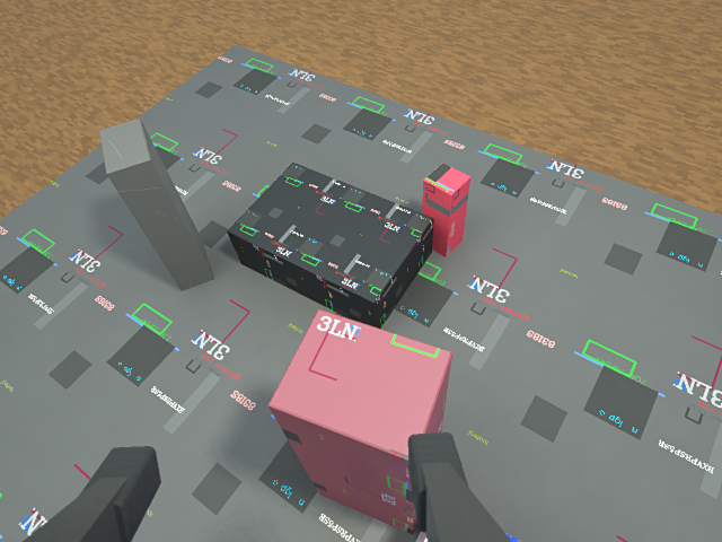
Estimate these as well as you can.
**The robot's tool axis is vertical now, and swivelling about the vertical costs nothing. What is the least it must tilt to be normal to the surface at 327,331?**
approximately 0°

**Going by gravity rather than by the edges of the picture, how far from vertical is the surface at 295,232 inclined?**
approximately 90°

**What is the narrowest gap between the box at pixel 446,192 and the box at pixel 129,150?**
approximately 185mm

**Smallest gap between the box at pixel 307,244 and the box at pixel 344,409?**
approximately 76mm

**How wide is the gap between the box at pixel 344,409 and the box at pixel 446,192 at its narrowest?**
approximately 165mm

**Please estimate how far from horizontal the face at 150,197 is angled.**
approximately 90°

